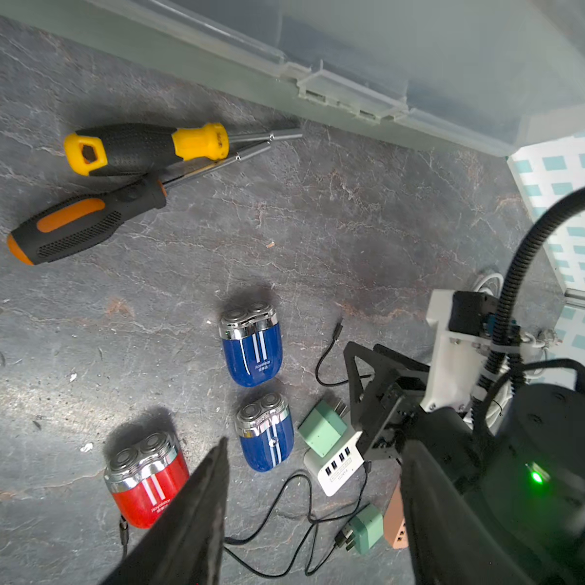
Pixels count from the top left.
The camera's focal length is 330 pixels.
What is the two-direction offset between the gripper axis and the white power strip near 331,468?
Right by 0.9 inches, then down by 10.6 inches.
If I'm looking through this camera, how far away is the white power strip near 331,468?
Approx. 15.2 inches.
